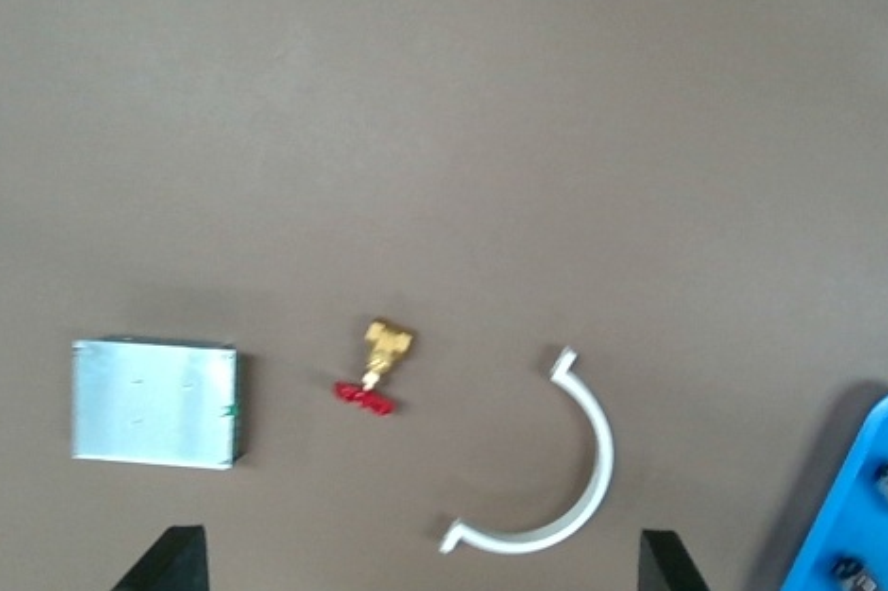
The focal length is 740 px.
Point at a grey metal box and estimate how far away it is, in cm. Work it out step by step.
Location: (153, 403)
Edges: (74, 395), (236, 407)
Apparent size = √((236 − 74)² + (407 − 395)²) = 162 px
True size ≈ 13.3 cm
Distance = focal length × true size ÷ apparent size = 740 × 13.3 ÷ 162 = 60.8 cm
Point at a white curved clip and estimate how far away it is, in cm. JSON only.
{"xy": [511, 544], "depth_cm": 61.3}
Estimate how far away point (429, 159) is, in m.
0.609
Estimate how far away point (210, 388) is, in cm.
59.0
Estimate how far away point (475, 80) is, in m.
0.602
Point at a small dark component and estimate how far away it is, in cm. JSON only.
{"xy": [860, 586], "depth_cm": 60.4}
